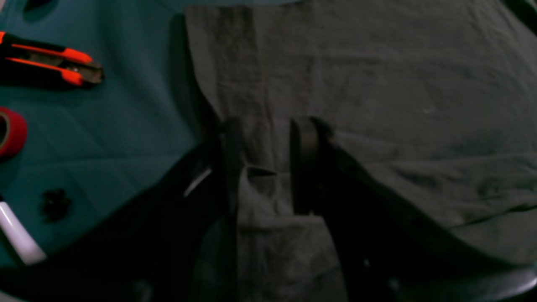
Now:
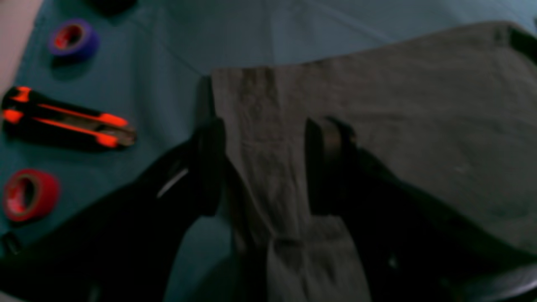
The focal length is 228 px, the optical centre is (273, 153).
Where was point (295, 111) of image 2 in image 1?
[273, 52]
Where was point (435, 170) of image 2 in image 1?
[406, 111]
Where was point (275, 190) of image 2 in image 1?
[250, 128]
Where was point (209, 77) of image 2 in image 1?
[182, 15]
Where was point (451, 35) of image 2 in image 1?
out of view
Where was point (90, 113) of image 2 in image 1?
[55, 48]
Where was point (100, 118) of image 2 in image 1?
[64, 54]
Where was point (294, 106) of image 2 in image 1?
[272, 48]
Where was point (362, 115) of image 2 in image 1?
[339, 58]
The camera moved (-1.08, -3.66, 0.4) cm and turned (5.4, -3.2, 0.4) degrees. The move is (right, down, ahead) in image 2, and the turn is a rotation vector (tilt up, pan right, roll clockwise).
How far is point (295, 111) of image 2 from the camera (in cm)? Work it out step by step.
Same point in image 1: (273, 52)
Lens distortion: small
With the camera's turn undone = (273, 52) rotated by (-5.4, 3.2, -0.4) degrees = (285, 77)
Disparity in y = 77 - 111 = -34 px
Pixels from centre = 77 - 153 = -76 px
Depth = (focal length * move down - pixels from centre * move ahead) / disparity = (228 * (-3.66) - (-76) * 0.4) / (-34) = (-834.48 - (-30.4)) / (-34) = -804.08 / (-34) = 23.6 cm
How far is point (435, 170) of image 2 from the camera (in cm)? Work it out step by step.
Same point in image 1: (406, 111)
Lens distortion: small
With the camera's turn undone = (406, 111) rotated by (-5.4, 3.2, -0.4) degrees = (422, 131)
Disparity in y = 131 - 170 = -39 px
Pixels from centre = 131 - 153 = -22 px
Depth = (focal length * move down - pixels from centre * move ahead) / disparity = (228 * (-3.66) - (-22) * 0.4) / (-39) = (-834.48 - (-8.8)) / (-39) = -825.68 / (-39) = 21.2 cm
